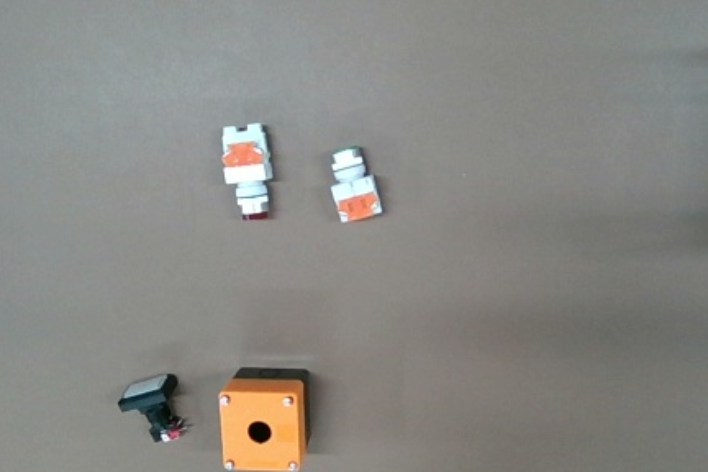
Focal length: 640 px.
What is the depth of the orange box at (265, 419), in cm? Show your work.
True size ≈ 7.8 cm
Opposite edges: (222, 419), (308, 419)
Apparent size = 308 − 222 = 86 px
Distance = focal length × true size ÷ apparent size = 640 × 7.8 ÷ 86 = 58.0 cm
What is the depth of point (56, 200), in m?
0.600
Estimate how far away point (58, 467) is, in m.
0.666
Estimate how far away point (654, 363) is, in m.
0.601
